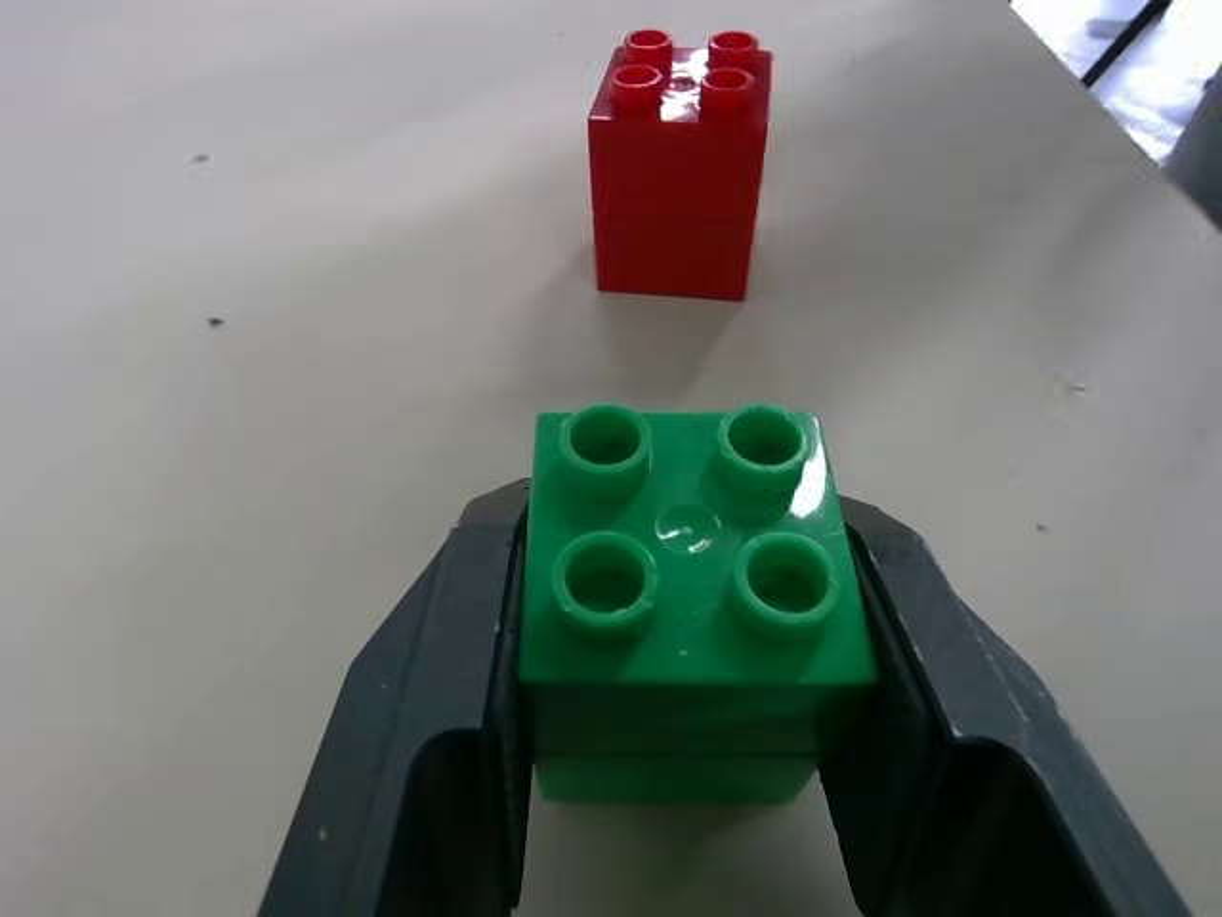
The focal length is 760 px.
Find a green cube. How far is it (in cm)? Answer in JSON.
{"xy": [694, 621], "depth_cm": 7.0}
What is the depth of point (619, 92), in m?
0.139
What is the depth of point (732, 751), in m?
0.078
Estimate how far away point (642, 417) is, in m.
0.085
